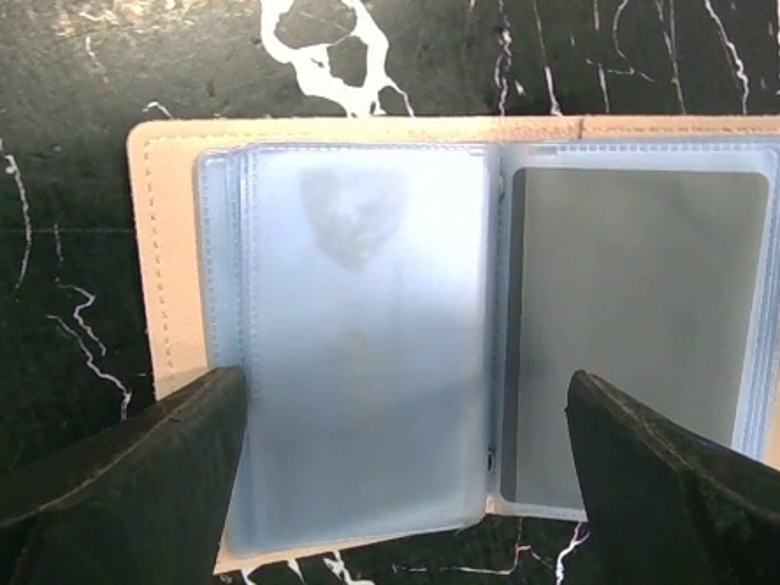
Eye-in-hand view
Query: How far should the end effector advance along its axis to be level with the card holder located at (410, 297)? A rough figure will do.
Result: Estimated 2 centimetres.
